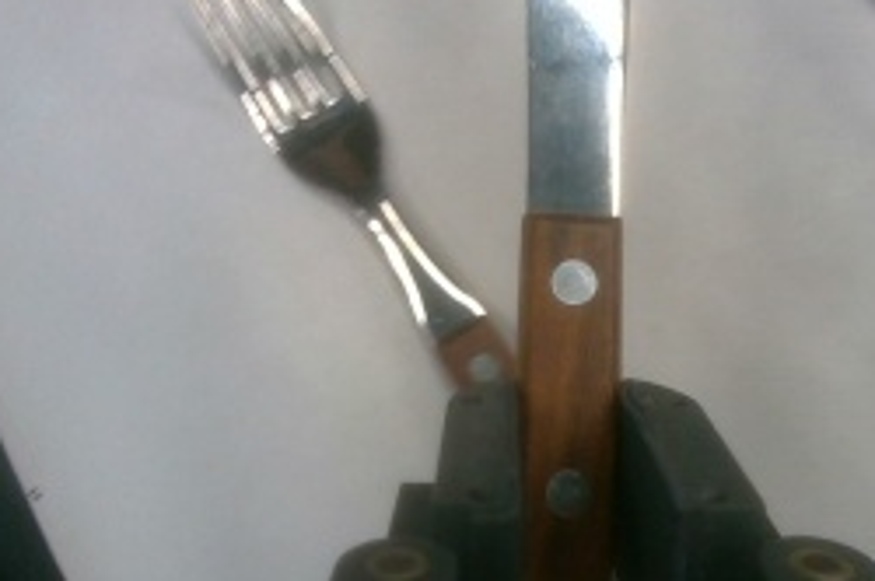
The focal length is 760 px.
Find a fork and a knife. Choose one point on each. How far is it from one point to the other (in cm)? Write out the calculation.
Fork: pixel (327, 127), depth ≈ 17.9 cm
Knife: pixel (572, 320), depth ≈ 8.6 cm
Offset in the image plane ≈ 7.3 cm
Depth offset = 17.9 − 8.6 = 9.3 cm
Straight-line distance = √(offset in the image plane² + depth offset²) = √(7.3² + 9.3²) = 11.8 cm
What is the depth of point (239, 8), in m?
0.189
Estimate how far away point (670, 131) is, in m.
0.173
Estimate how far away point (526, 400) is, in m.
0.087
